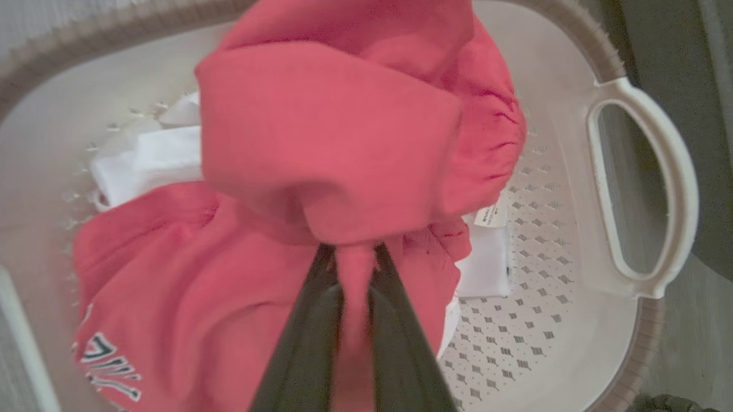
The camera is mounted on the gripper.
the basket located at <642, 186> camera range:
33.7 cm
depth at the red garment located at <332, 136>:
7.5 cm
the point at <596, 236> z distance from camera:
17.9 cm
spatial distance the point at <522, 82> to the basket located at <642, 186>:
27.9 cm
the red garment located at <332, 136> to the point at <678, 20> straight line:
32.6 cm
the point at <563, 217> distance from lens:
19.5 cm
